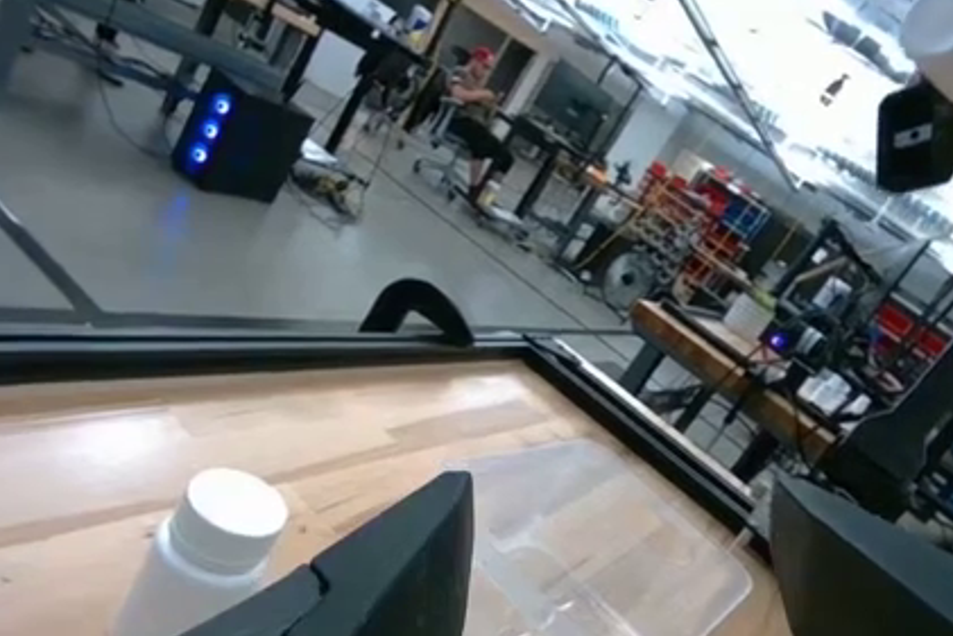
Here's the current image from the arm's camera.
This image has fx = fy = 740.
Input: How would you describe where the bottle at column 207, row 562 is, relative to the fingers, on all three gripper axes? (Unit: cm)
Output: left 13.4, down 8.6, forward 11.8
